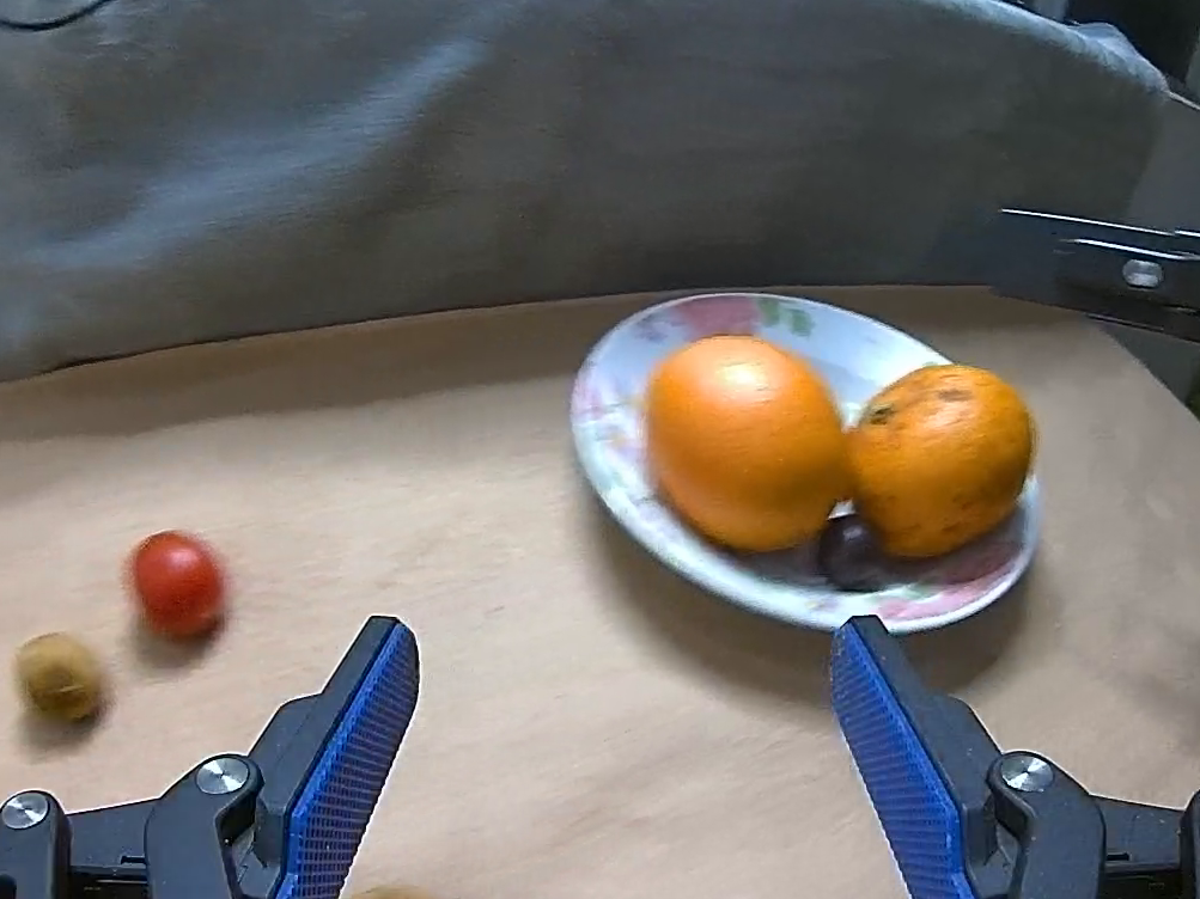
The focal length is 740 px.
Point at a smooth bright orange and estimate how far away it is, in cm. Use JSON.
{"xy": [742, 421], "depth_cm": 21.8}
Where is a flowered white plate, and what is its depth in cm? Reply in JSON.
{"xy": [862, 356], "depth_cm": 32.1}
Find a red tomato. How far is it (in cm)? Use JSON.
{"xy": [176, 578], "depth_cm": 18.4}
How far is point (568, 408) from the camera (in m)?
0.295
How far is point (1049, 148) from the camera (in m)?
0.359
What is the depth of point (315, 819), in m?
0.070
